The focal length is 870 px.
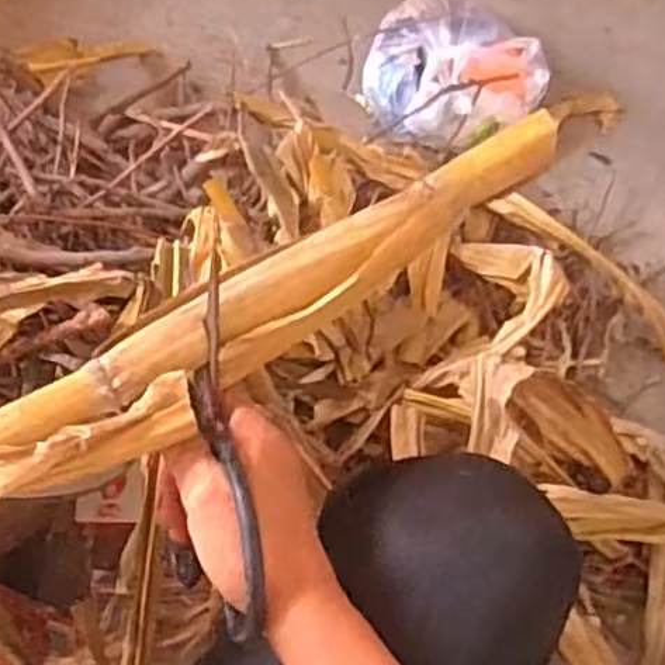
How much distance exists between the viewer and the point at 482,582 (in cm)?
41.4

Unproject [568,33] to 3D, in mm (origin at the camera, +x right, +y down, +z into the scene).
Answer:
(281, -369, 1143)

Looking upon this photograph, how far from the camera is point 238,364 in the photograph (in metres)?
0.421

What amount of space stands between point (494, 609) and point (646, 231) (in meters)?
0.733

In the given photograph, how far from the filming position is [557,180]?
1052mm

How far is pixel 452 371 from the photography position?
2.645 feet

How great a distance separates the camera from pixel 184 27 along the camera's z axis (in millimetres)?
1063

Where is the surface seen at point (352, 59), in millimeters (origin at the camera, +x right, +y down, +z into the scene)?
(17, -330, 1077)

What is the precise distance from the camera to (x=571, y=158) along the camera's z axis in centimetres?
107.1

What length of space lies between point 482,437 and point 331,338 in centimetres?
15.1

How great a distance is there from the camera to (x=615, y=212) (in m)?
1.045

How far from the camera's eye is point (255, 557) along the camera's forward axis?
1.176ft

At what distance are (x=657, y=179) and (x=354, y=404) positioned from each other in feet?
1.660

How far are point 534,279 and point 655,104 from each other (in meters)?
0.419

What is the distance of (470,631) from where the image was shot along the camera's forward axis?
1.344 ft

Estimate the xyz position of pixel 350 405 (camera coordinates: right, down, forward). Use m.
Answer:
(0.012, 0.067, 0.808)
